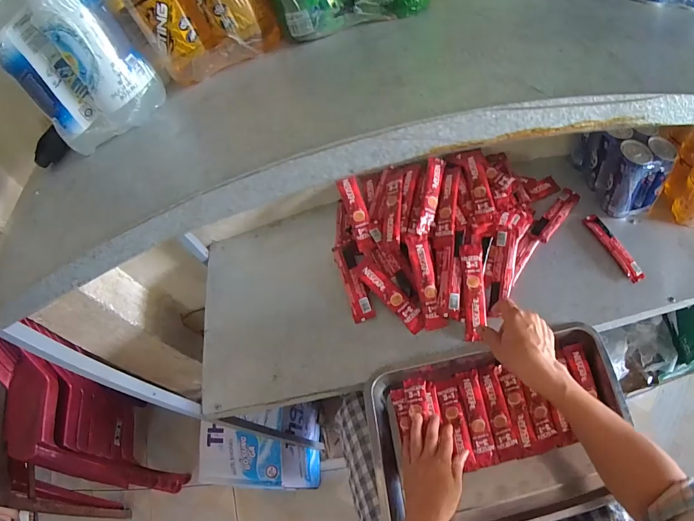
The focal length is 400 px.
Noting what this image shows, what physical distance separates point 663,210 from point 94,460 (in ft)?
4.576

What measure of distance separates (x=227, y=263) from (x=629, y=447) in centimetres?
71.2

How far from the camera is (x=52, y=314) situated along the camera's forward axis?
69.3cm

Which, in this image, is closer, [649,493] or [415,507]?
[649,493]

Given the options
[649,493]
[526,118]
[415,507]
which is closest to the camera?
[526,118]

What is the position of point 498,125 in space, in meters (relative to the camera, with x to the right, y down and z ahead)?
(0.079, -0.077, 0.198)

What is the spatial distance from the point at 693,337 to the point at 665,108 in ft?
2.733

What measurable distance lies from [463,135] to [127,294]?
83.2cm

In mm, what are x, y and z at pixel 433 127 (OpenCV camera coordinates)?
(44, -73, 201)

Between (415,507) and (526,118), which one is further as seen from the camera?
(415,507)

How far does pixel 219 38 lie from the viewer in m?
0.296

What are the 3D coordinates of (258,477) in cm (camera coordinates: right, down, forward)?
(-23.1, 50.5, 83.2)

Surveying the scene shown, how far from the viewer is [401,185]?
62.7 centimetres

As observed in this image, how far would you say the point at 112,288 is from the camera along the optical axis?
757 millimetres

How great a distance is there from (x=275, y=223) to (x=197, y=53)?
1.537 ft

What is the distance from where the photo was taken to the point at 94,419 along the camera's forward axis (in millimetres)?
822

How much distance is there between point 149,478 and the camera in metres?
0.931

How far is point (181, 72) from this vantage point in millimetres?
314

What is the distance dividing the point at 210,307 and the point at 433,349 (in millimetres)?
416

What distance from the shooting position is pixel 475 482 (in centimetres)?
43.7

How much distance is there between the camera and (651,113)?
0.180 m

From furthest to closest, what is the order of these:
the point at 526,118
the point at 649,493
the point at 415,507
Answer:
the point at 415,507 > the point at 649,493 > the point at 526,118
